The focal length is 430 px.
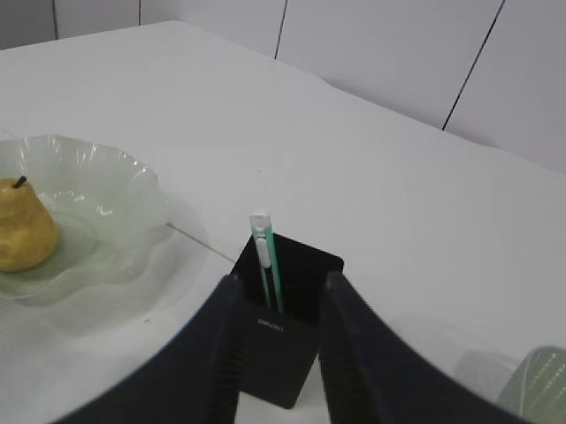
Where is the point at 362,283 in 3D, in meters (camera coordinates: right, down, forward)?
(0.083, 0.095, 0.463)

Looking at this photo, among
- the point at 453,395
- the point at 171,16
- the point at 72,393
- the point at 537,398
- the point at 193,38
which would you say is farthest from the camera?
the point at 171,16

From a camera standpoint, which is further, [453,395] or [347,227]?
[347,227]

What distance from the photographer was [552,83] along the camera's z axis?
742 millimetres

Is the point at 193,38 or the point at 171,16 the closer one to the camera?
the point at 193,38

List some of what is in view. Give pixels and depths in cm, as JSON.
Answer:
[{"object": "black pen holder", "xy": [274, 352], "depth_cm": 30.2}, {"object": "sage-green basket", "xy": [540, 379], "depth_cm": 33.2}, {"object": "pear", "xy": [21, 224], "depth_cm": 35.6}, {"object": "pale green plate", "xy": [116, 191], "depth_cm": 46.4}]

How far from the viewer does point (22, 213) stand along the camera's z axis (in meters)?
0.35

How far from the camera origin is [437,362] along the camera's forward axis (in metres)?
0.40

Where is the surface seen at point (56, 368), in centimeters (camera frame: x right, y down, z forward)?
(-16.8, 12.9, 32.3)

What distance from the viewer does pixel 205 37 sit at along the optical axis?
1031 mm

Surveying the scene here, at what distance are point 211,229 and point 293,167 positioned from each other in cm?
18.9

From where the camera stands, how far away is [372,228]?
54.7 cm

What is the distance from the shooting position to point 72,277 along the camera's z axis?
1.126 ft

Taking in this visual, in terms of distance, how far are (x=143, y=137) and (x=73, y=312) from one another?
1.019 ft

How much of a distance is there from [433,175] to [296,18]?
0.48m

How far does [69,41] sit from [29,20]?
605 millimetres

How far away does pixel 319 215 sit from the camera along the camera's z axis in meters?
0.55

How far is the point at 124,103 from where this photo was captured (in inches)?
27.04
